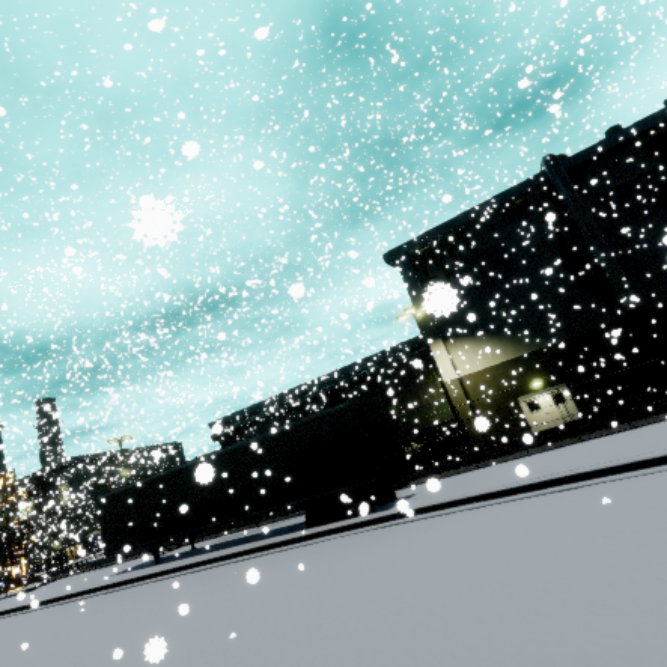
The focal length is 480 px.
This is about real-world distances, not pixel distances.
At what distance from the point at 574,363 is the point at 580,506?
24990 mm

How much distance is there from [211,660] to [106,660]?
10.5ft

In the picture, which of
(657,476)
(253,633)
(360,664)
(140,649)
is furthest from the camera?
(657,476)

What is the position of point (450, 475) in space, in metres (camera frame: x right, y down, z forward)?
(5.01, 6.17, 22.28)

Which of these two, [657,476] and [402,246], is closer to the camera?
[657,476]

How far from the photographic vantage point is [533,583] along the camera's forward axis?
21.1 feet

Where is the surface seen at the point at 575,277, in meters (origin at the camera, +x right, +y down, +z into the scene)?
(15.13, -3.66, 32.21)

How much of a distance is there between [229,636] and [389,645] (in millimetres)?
3524

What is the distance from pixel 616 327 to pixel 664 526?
27.2 meters

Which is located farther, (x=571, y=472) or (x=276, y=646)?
(x=571, y=472)

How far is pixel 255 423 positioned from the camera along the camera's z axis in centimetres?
5358

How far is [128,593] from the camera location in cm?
1669

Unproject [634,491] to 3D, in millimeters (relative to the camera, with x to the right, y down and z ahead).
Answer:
(5535, 2911, 9798)

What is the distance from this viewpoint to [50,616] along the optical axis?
1692 centimetres

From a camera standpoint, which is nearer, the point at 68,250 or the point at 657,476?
the point at 68,250

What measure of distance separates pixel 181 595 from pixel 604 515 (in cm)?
1063

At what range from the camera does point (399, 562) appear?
31.8 feet

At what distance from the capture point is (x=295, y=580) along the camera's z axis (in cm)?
1084

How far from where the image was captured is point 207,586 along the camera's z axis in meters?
13.5

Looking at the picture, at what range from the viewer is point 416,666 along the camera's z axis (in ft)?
16.4

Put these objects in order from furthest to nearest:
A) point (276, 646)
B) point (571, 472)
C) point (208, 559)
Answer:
point (208, 559) → point (571, 472) → point (276, 646)

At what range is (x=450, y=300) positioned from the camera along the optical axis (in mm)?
2566

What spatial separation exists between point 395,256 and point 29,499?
46689mm
